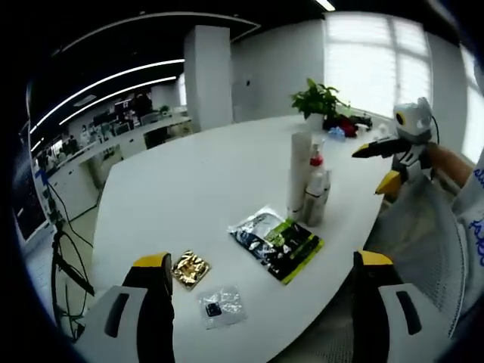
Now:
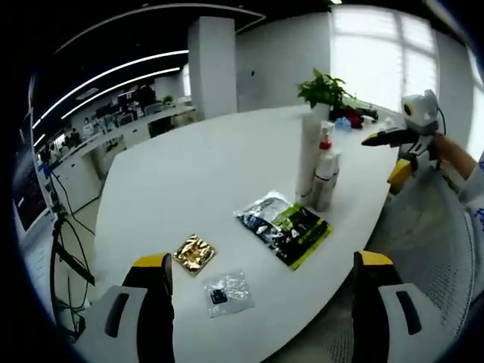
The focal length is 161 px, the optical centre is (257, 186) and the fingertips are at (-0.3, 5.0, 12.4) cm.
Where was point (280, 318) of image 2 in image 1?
[272, 329]
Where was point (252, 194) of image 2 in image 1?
[245, 210]
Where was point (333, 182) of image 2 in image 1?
[324, 198]
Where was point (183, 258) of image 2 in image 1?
[179, 273]
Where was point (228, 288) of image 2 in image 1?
[222, 302]
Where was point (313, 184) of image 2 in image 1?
[304, 201]
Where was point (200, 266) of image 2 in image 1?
[195, 281]
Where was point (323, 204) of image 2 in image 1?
[315, 219]
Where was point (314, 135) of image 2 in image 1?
[305, 152]
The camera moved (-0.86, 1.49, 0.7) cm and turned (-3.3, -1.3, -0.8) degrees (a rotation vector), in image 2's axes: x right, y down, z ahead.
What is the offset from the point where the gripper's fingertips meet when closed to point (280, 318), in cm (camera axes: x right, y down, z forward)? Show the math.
In image 1: (272, 329)
Lens distortion: too large to triangulate
Depth: about 15.7 cm
Right of the camera: about 3.0 cm
Down from the camera: about 17.2 cm
Offset = (right, down, depth) - fingertips = (3.0, 17.2, 15.7) - (-0.3, 5.0, 12.4) = (3.3, 12.2, 3.3) cm
Would closing now pinch that exact spot? no
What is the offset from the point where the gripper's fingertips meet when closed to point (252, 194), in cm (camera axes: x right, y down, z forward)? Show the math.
In image 1: (245, 210)
Lens distortion: small
Without the rotation = (245, 210) rotated by (3.3, 1.3, 0.8) degrees = (248, 200)
Disparity in y = 200 - 194 = 6 px, too small to triangulate
Depth: about 36.7 cm
Right of the camera = (x - centre x) * depth / focal length = (252 - 257) * 36.7 / 161 = -1.1 cm
Down from the camera = (y - centre y) * depth / focal length = (194 - 186) * 36.7 / 161 = 1.8 cm
Offset = (right, down, depth) - fingertips = (-1.1, 1.8, 36.7) - (-0.3, 5.0, 12.4) = (-0.8, -3.2, 24.3) cm
Would closing now pinch that exact spot? no
